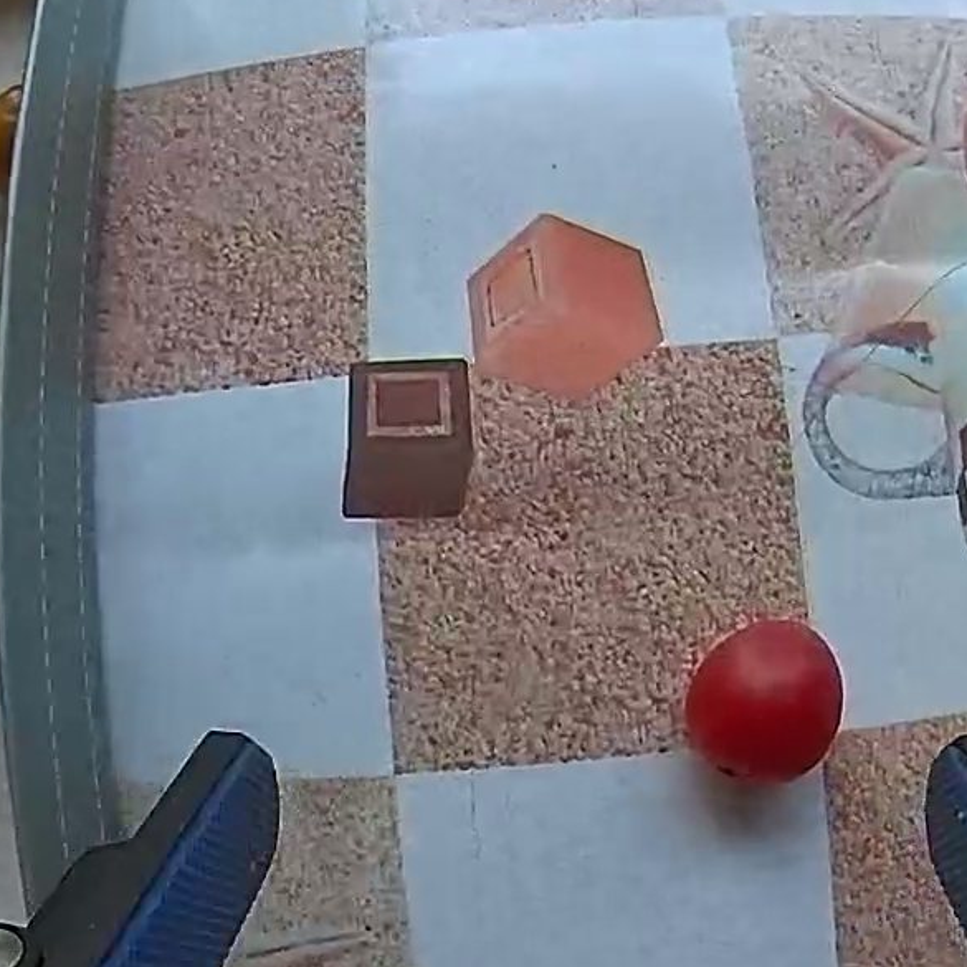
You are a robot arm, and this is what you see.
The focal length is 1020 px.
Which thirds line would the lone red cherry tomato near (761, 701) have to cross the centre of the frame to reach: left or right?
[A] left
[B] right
A
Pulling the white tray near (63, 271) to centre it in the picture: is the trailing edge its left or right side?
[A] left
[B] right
A
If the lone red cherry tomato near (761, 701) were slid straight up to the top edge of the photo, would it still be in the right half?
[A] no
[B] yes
B
